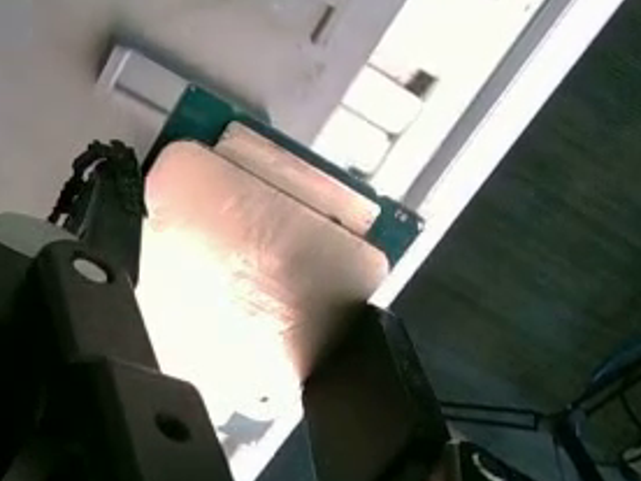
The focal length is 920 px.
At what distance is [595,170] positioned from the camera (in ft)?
4.135

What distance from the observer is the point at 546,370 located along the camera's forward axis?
1381 millimetres

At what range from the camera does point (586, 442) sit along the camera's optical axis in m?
1.344

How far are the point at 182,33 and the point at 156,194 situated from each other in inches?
6.53

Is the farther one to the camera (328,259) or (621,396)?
(621,396)

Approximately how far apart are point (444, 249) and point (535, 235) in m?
0.120

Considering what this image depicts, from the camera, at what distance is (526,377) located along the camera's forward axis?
1.382 meters

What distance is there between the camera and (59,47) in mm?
299

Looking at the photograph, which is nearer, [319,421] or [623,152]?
[319,421]

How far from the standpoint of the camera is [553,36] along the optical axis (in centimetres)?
32.5

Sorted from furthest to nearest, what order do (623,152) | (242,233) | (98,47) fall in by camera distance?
(623,152), (98,47), (242,233)

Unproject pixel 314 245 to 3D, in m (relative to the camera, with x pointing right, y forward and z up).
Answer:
(-0.001, 0.155, -0.001)

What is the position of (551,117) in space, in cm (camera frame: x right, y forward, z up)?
(28.2, 122.1, 14.9)

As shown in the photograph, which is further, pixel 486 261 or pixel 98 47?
pixel 486 261

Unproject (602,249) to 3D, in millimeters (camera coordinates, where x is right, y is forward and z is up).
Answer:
(374, 1310, -16)

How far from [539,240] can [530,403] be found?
26.4 cm

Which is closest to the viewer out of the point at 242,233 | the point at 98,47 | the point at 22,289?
the point at 22,289

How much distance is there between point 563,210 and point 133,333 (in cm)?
122.0

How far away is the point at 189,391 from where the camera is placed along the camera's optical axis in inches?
3.68

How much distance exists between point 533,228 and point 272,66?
1017mm

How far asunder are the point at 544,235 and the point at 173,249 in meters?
1.181

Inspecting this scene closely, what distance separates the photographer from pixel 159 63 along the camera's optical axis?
299 mm

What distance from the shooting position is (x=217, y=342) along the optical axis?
0.160 m
